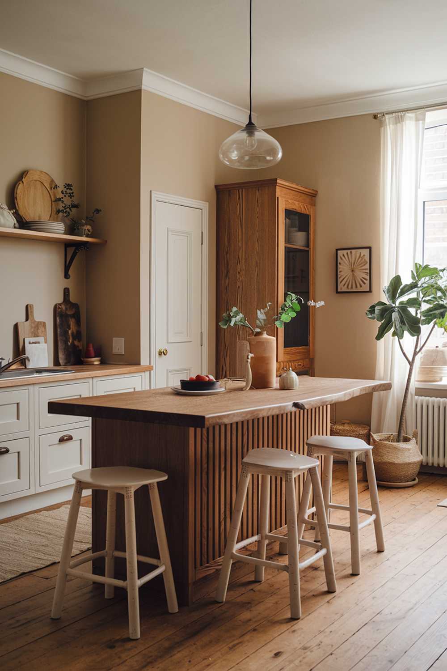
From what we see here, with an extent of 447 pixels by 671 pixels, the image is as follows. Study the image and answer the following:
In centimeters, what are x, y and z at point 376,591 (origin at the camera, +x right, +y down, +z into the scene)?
(66, 111, 297)

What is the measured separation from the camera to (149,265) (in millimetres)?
4938

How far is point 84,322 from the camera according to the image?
516 cm

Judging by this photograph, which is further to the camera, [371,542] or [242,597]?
[371,542]

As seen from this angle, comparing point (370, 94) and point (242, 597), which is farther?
point (370, 94)

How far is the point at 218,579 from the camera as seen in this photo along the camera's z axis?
3.11m

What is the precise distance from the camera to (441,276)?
16.1 feet

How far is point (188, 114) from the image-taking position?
5297 millimetres

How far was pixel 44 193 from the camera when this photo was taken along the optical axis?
4770 mm

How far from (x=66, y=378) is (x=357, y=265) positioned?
2560mm

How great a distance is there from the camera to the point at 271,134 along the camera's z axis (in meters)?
6.00

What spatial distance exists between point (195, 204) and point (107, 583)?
11.2 feet

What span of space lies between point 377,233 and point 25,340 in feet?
9.27

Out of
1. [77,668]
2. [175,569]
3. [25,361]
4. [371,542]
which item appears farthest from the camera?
[25,361]

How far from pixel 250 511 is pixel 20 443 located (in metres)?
1.53

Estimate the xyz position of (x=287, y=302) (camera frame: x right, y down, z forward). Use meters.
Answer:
(0.33, -0.17, 3.52)

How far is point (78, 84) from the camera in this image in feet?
16.4

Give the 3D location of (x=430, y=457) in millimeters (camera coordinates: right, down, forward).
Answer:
(1575, 926, 5211)

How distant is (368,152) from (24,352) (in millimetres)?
3072

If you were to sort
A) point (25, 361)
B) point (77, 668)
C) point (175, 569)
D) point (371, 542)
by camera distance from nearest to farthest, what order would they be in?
1. point (77, 668)
2. point (175, 569)
3. point (371, 542)
4. point (25, 361)

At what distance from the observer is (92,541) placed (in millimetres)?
3105

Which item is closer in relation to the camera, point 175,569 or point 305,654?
point 305,654

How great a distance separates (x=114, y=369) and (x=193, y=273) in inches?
45.2
